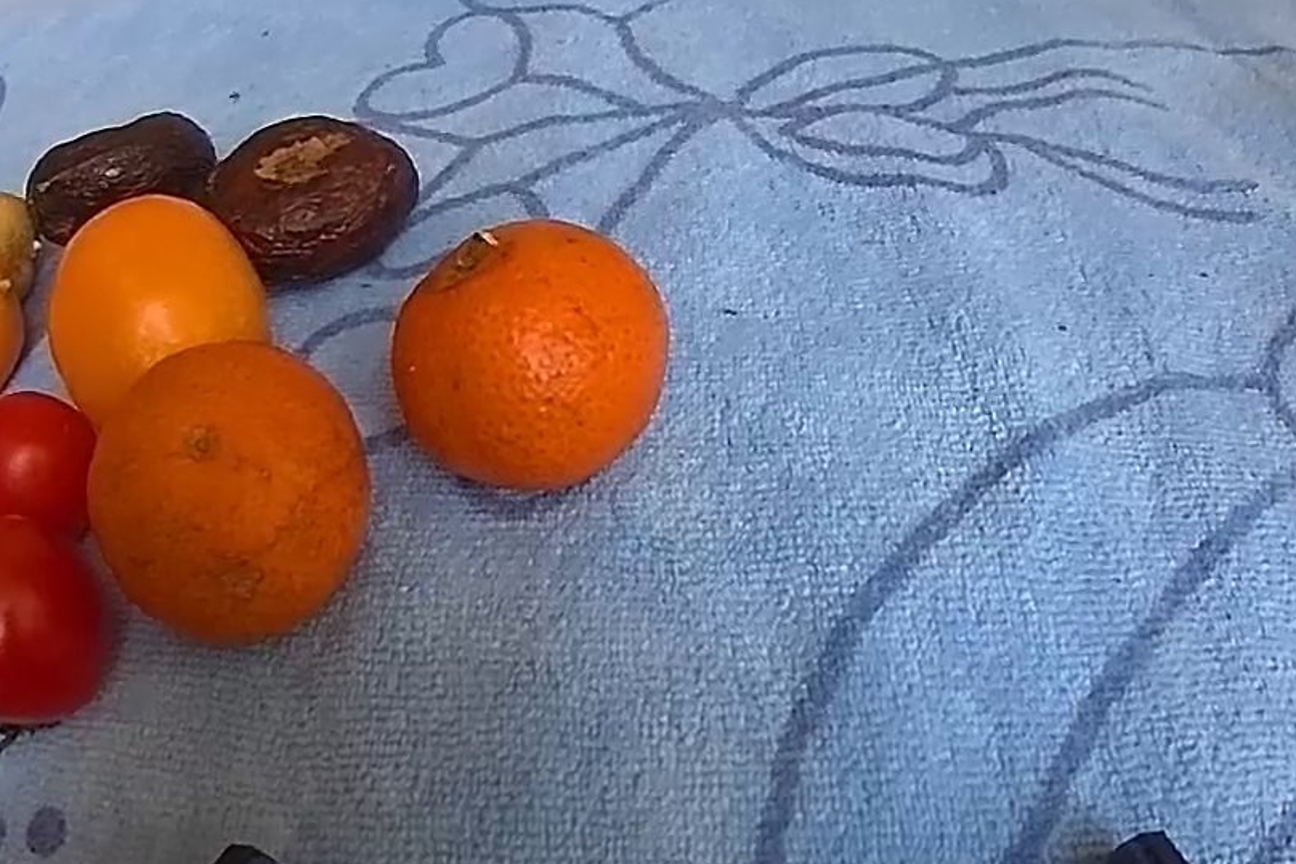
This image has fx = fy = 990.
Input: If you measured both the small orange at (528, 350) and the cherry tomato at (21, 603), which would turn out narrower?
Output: the cherry tomato
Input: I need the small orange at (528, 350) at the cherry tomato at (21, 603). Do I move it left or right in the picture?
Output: left
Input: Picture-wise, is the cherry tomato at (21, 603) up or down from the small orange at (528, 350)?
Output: down
